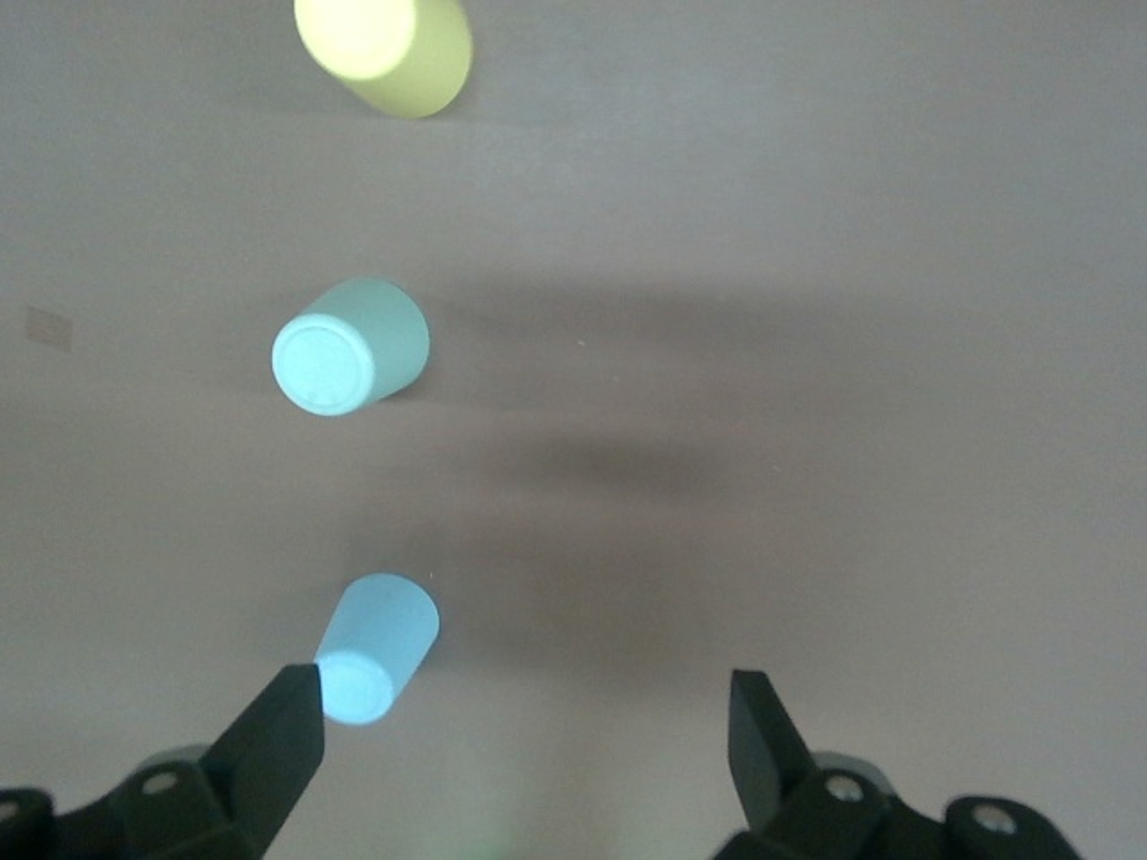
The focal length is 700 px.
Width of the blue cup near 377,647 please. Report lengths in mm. Something like 65 mm.
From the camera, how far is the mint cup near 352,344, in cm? Around 36.0 cm.
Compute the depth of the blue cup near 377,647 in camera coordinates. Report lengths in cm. Close to 44.1 cm.
